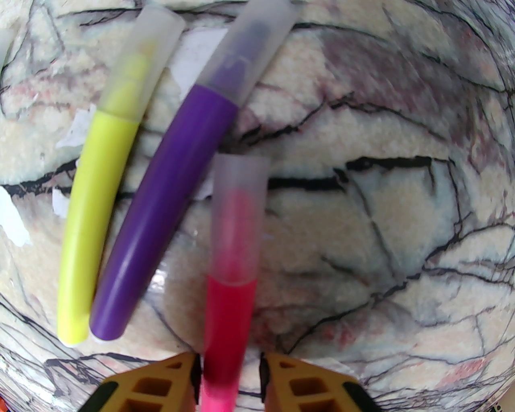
Q: If a sheet slid horizontally across the camera's lens and covered the yellow marker at (153,39) before the purple marker at (238,62), which side did it come in from, left or right?
A: Left
Q: If the robot pushed the purple marker at (238,62) sideways toward the yellow marker at (153,39), would it push to the right or left, as seen by the camera?
A: Left
